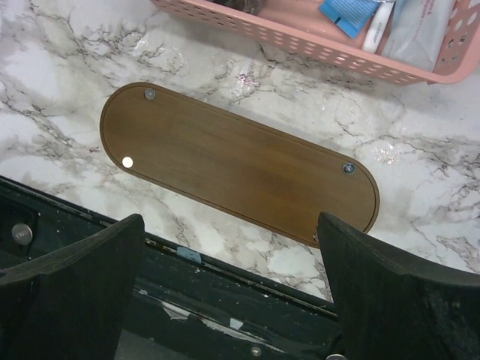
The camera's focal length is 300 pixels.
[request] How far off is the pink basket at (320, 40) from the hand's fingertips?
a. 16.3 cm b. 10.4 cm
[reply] a
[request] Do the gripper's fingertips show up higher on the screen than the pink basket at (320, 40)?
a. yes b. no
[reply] b
